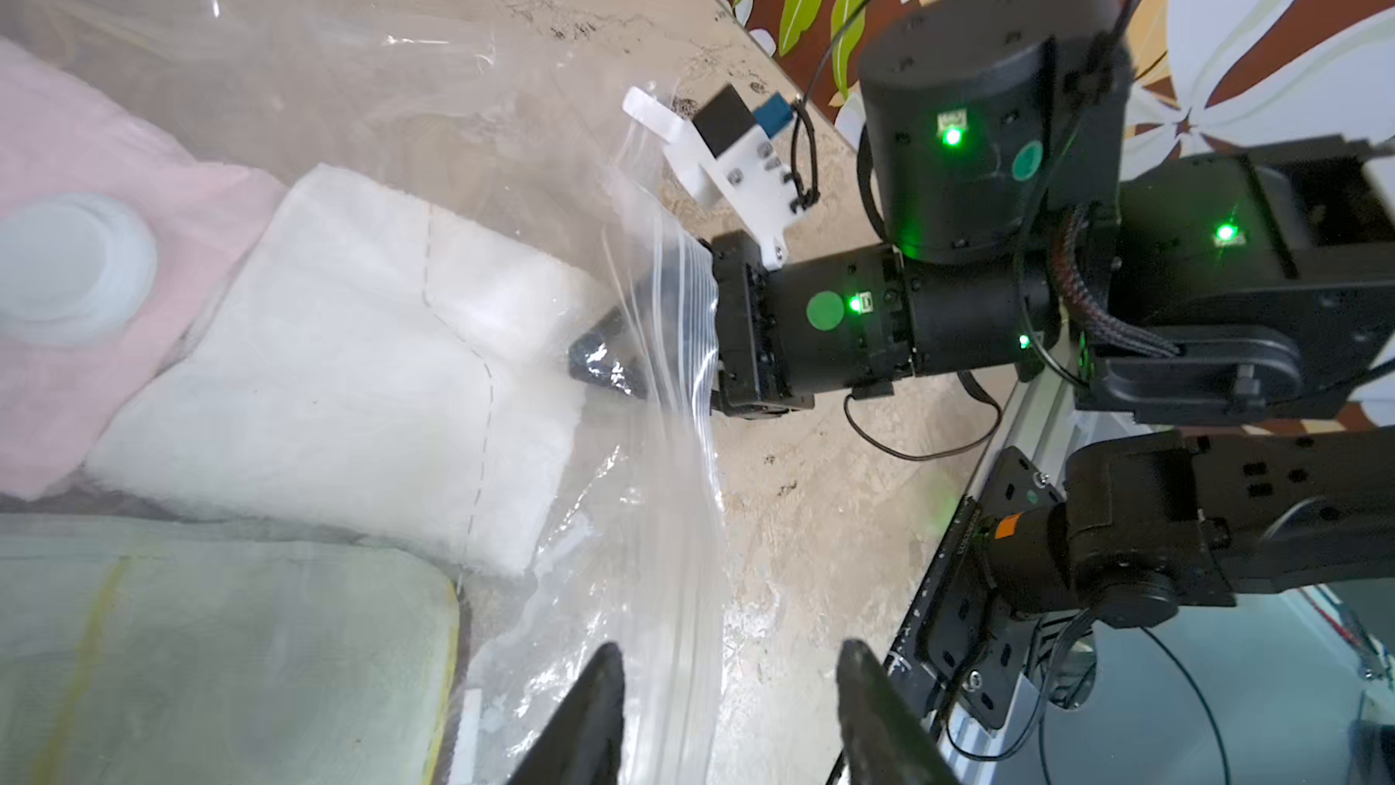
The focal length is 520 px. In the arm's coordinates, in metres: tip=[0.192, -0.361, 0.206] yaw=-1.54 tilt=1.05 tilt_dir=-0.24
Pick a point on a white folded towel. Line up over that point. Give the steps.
White folded towel: pixel (339, 372)
Going straight down, the gripper lands at: (567, 685)
Error right in the image ≈ -0.123 m
Error up in the image ≈ 0.116 m
Image right, in the arm's axes = (cos(yaw), sin(yaw)) = (cos(-1.54), sin(-1.54)) = (0.031, -1.000)
Image up, in the arm's axes = (-sin(yaw), cos(yaw)) = (1.000, 0.031)
Move = error right × image right + error up × image up = -0.123 × (0.031, -1.000) + 0.116 × (1.000, 0.031) = (0.112, 0.127) m
Target = tip + move = (0.192, -0.361) + (0.112, 0.127) = (0.304, -0.234) m
Distance to move = √(0.112² + 0.127²) = 0.169 m
Already lined up (within 0.02 m)? 0.169 ≥ 0.02, so no
